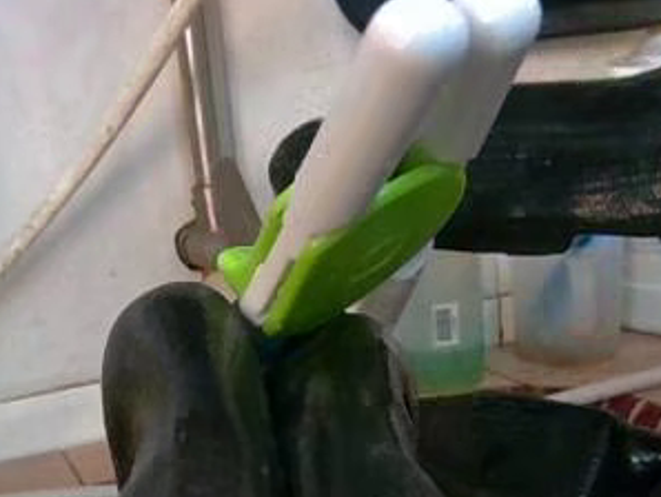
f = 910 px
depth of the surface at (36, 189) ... 485 millimetres.
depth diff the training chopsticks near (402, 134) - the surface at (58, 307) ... -414 millimetres.
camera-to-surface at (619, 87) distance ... 141 millimetres.
